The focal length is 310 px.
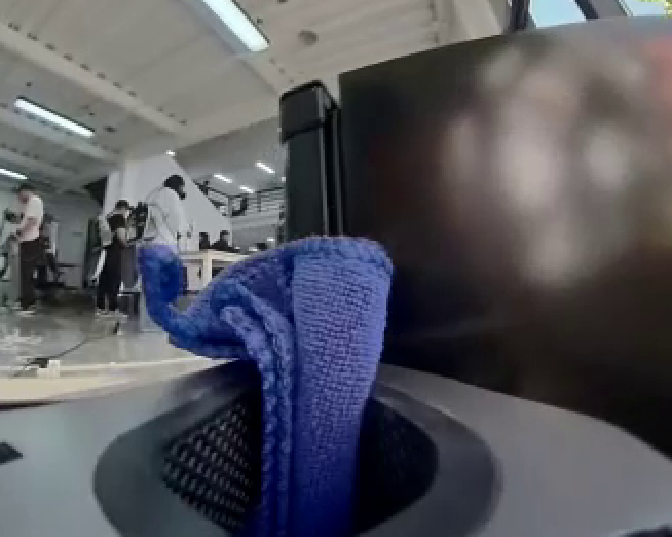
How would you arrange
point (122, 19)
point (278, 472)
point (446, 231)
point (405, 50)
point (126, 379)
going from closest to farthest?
point (278, 472) → point (446, 231) → point (126, 379) → point (122, 19) → point (405, 50)

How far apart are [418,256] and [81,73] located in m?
4.423

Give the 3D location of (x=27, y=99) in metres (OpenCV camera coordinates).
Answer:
(-3.909, -1.933, 2.403)

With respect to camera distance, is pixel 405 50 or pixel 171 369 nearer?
pixel 171 369

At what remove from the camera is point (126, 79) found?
2.849 meters

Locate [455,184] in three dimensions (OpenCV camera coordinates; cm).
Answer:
(4.7, -3.1, 11.5)

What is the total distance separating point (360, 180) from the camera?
5.09 inches

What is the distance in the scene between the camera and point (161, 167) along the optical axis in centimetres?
463.7

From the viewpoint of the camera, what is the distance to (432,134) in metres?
0.117

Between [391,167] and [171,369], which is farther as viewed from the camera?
[171,369]

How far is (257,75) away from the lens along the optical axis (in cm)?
317.9

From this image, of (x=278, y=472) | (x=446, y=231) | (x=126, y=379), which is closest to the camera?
(x=278, y=472)

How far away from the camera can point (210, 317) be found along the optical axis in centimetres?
8.8

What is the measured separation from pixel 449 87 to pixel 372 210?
6.3cm

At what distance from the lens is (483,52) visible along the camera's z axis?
0.108 m

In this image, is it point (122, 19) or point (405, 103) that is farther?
point (122, 19)

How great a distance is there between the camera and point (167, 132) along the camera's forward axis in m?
4.101

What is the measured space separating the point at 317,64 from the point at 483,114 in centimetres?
383.7

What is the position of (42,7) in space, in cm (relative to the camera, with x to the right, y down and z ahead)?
(-280.7, -234.3, 148.2)

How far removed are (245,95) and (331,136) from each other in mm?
4263

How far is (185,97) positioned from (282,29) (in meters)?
1.787

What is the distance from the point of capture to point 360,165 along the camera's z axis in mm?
129

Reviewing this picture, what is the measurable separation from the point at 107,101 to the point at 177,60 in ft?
4.662
